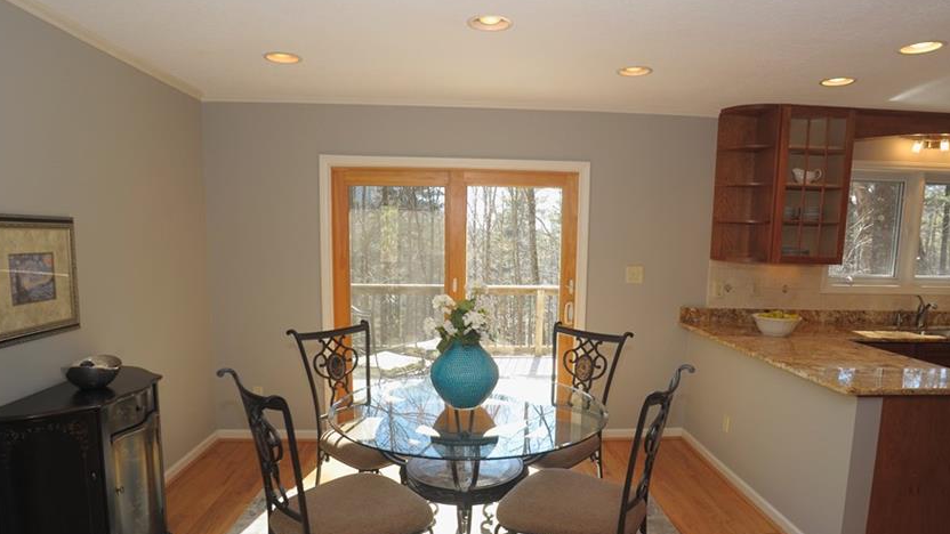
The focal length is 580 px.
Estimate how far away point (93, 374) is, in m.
2.53
